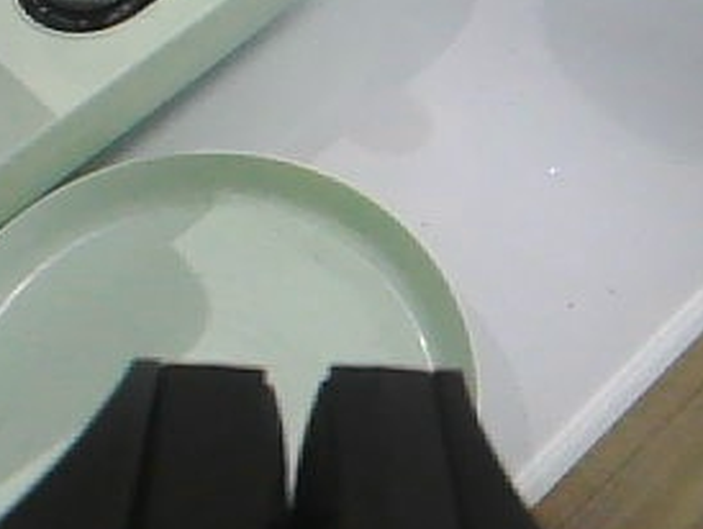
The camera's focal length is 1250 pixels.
Any green plate in view? Answer in JSON.
Answer:
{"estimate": true}
Between the point at column 663, row 276 and the point at column 642, row 527, which is further from where the shot was taken? Answer in JSON.
Answer:
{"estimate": "point at column 642, row 527"}
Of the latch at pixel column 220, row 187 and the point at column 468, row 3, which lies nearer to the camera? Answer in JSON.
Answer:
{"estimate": null}
The point at column 150, row 324 is how far from the camera in centimeters? Round it. Answer in JSON.
Answer:
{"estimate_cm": 43}
